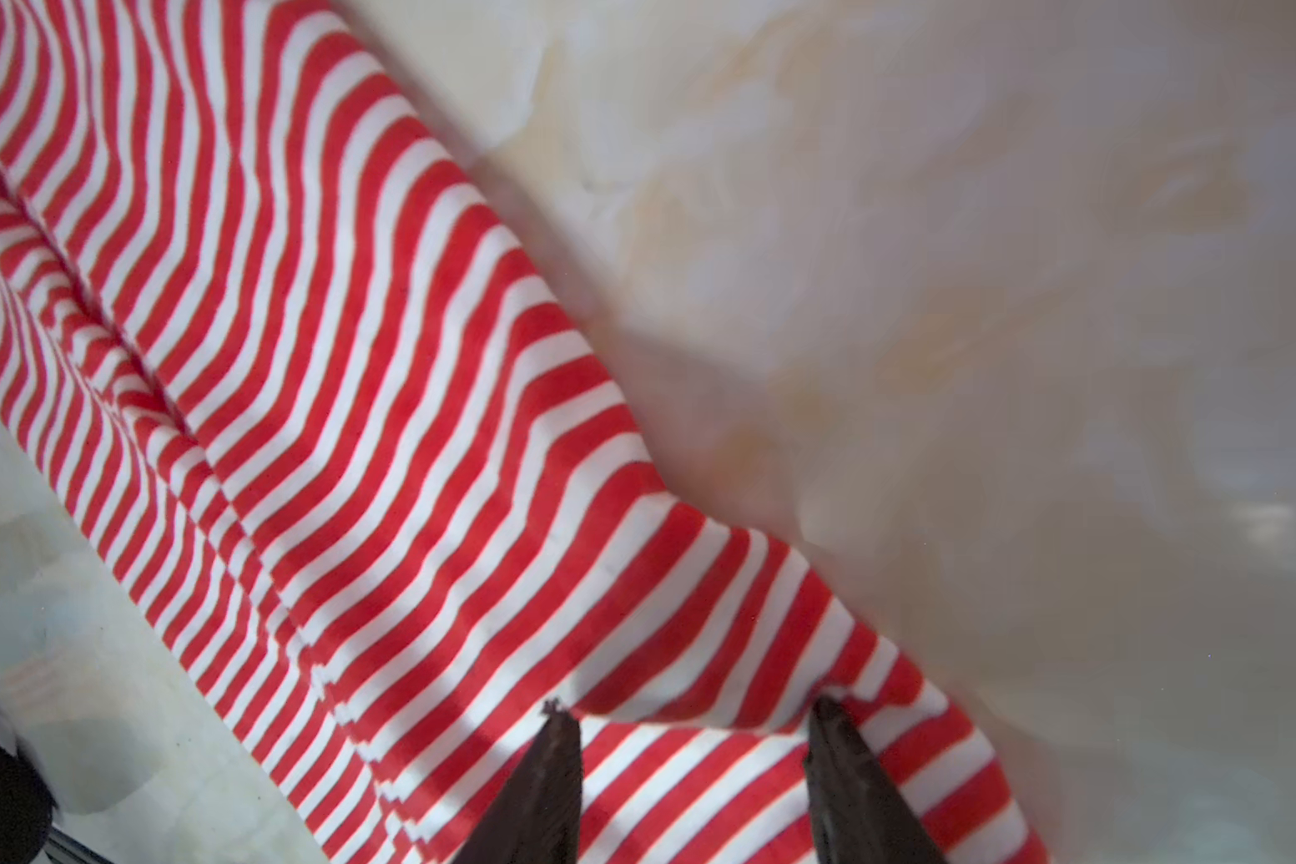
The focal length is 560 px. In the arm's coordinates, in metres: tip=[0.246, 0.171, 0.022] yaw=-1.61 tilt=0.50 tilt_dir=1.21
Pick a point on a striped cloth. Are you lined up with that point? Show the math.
Striped cloth: at (276, 355)
Spot straight below the gripper: (695, 724)
Error right in the picture ≈ -0.099 m
Error up in the picture ≈ 0.052 m
Picture right, in the arm's axes = (cos(yaw), sin(yaw)) = (cos(-1.61), sin(-1.61)) = (-0.039, -0.999)
Picture up, in the arm's axes = (-sin(yaw), cos(yaw)) = (0.999, -0.039)
Move = error right × picture right + error up × picture up = -0.099 × (-0.039, -0.999) + 0.052 × (0.999, -0.039) = (0.056, 0.097) m
Target = tip + move = (0.246, 0.171) + (0.056, 0.097) = (0.302, 0.268) m
Distance to move = √(0.056² + 0.097²) = 0.112 m
Lined up (within 0.02 m)? 0.112 ≥ 0.02, so no
